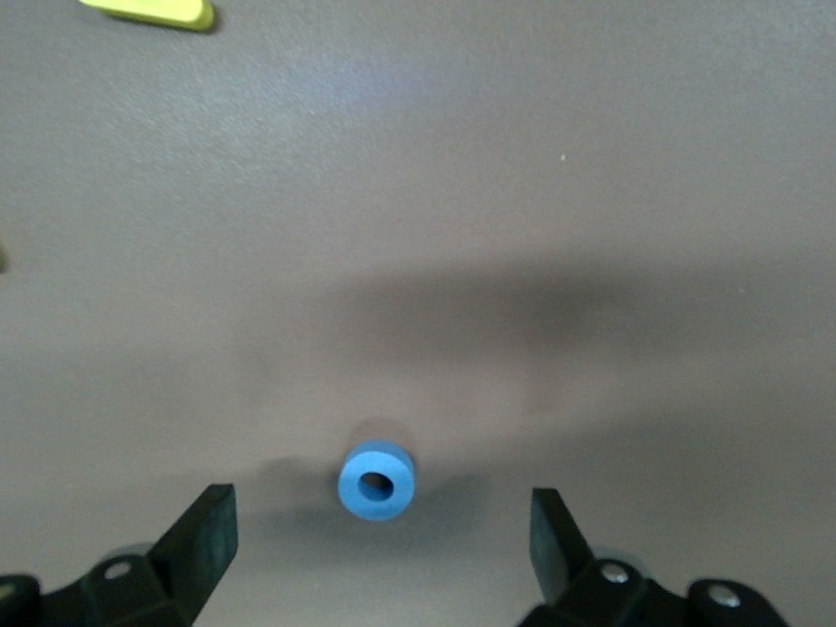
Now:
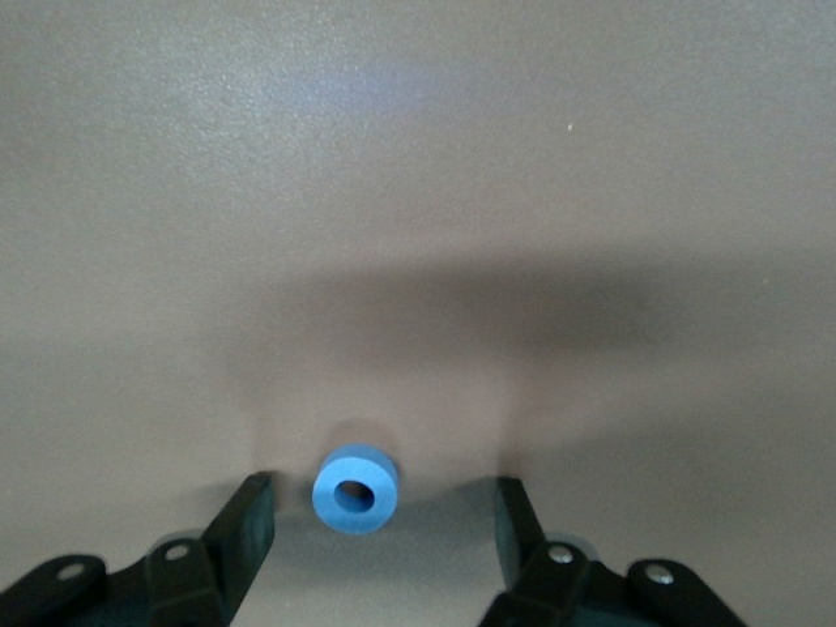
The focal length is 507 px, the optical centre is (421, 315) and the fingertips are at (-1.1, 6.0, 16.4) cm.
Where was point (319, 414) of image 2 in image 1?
[342, 413]
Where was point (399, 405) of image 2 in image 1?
[414, 404]
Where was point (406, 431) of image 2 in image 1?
[421, 427]
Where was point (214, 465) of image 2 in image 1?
[249, 459]
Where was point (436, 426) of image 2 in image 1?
[448, 422]
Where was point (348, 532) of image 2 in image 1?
[370, 519]
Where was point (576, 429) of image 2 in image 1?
[575, 423]
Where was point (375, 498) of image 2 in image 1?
[394, 488]
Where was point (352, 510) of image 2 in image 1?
[373, 499]
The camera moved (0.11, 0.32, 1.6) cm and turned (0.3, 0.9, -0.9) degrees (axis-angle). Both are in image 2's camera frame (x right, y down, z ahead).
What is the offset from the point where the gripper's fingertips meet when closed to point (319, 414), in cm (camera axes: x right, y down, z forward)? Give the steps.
In image 1: (342, 413)
Lens distortion: small
Without the rotation = (342, 413) rotated by (-0.3, -0.9, 0.9) degrees = (332, 415)
Shift in x = 332 − 319 = 13 px
Pixels from centre = 332 − 421 = -89 px
Depth = (focal length × move right − pixels from centre × move ahead) / shift = (507 × 0.11 − (-89) × 1.6) / 13 = (55.77 − (-142.4)) / 13 = 198.17 / 13 = 15.2 cm
Right of the camera = (x − centre x) × depth / focal length = (319 − 421) × 15.2 / 507 = -3.1 cm
Down from the camera = (y − centre y) × depth / focal length = (414 − 315) × 15.2 / 507 = 3.0 cm
Offset = (right, down, depth) − fingertips = (-3.1, 3.0, 15.2) − (-1.1, 6.0, 16.4) = (-2.0, -3.0, -1.2) cm
Between the fingers? no
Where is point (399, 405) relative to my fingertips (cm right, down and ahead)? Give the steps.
In image 1: (414, 404)
Lens distortion: small
Without the rotation = (414, 404) rotated by (-0.3, -0.9, 0.9) degrees = (405, 407)
Shift in x = 405 − 399 = 6 px, too small to triangulate
Depth by eye ≈ 14.7 cm
Right of the camera = (x − centre x) × depth / focal length = (399 − 421) × 14.7 / 507 = -0.6 cm
Down from the camera = (y − centre y) × depth / focal length = (405 − 315) × 14.7 / 507 = 2.6 cm
Offset = (right, down, depth) − fingertips = (-0.6, 2.6, 14.7) − (-1.1, 6.0, 16.4) = (0.5, -3.4, -1.7) cm
Between the fingers? no
